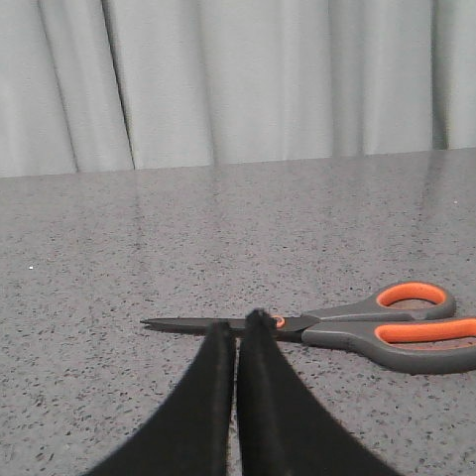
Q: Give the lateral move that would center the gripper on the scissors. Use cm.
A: 8 cm right.
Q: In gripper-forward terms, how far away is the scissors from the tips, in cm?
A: 13 cm.
